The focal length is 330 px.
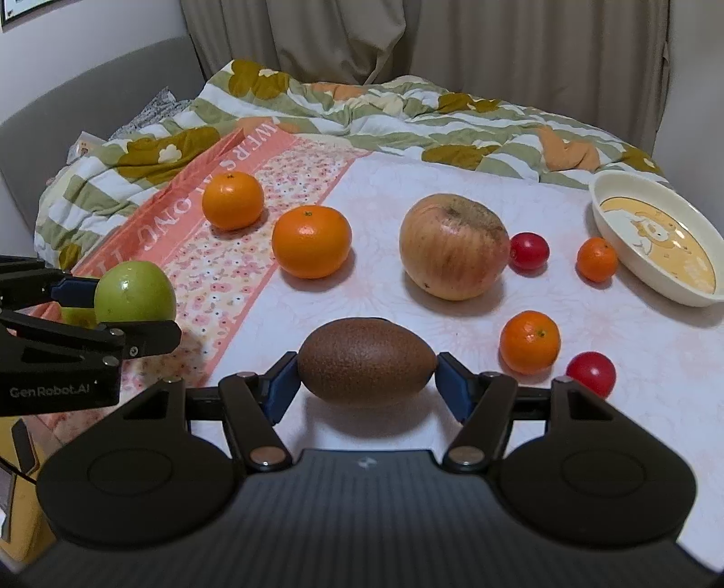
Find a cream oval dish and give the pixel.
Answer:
(606, 217)

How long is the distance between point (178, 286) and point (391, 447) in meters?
0.206

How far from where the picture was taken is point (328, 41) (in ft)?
3.712

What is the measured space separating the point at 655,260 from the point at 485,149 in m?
0.626

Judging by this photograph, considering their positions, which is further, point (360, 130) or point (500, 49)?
point (500, 49)

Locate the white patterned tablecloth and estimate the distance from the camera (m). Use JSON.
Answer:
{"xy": [379, 190], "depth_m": 0.328}

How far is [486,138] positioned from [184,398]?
3.022 feet

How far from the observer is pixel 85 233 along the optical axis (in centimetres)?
66.4

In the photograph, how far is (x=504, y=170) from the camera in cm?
62.3

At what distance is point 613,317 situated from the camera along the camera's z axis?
0.667 feet

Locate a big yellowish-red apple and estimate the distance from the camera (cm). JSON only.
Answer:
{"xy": [454, 247], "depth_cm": 18.4}

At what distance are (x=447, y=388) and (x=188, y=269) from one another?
23.6cm

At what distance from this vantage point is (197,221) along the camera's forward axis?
311mm

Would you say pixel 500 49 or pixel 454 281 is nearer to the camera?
pixel 454 281

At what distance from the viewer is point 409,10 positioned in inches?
39.56

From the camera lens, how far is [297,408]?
6.97 inches

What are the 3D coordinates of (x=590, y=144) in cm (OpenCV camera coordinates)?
(63.6, -38.0, 74.6)

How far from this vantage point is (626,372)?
0.560 ft

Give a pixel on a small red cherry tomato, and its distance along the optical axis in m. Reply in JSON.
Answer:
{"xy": [529, 251], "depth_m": 0.229}

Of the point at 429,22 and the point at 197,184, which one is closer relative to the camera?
the point at 197,184

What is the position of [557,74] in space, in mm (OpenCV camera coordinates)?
(783, -832, 1029)
